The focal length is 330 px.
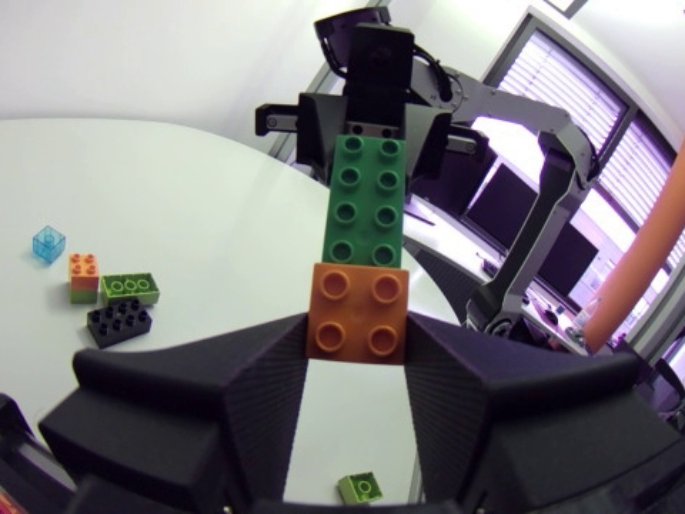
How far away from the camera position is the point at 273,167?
0.959 m

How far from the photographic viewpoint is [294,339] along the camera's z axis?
90 millimetres

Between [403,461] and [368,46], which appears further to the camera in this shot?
[403,461]

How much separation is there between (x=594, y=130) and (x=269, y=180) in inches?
101.10

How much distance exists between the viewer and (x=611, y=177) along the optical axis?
1886 mm

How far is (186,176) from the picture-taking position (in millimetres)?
594

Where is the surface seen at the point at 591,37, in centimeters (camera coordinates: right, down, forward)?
(177.4, -151.8, 137.8)

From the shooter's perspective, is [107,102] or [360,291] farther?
[107,102]

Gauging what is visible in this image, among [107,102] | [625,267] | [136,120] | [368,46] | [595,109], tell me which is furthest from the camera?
[595,109]

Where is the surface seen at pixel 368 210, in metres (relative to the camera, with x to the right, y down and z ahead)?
(0.010, -0.018, 0.125)

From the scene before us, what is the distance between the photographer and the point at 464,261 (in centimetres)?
140.6

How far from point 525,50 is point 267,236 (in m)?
2.531

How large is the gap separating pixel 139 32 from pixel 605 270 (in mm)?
3257

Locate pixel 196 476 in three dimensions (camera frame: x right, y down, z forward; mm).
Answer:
(-18, 28, 31)

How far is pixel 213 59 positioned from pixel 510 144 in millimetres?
2191

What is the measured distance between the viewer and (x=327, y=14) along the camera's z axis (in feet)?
3.322

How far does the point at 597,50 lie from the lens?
1426 mm

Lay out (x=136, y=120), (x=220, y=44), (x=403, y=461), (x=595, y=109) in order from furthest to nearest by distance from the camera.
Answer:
(x=595, y=109) → (x=220, y=44) → (x=136, y=120) → (x=403, y=461)

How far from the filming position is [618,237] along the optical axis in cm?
201.5

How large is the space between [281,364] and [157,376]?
0.039 meters

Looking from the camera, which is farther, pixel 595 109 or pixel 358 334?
pixel 595 109

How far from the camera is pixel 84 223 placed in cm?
32.4

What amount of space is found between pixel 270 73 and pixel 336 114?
1.081 metres
